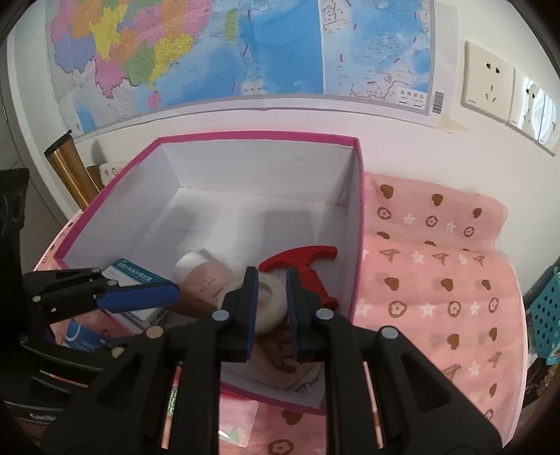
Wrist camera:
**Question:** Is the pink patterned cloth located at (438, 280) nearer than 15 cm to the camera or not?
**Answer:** No

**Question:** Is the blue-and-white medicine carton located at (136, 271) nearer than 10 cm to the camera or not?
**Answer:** No

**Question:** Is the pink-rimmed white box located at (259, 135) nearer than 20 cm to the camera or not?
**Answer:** No

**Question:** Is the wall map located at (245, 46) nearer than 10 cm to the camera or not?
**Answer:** No

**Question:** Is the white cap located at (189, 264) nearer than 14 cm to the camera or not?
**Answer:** No

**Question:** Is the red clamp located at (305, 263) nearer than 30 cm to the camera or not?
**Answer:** Yes

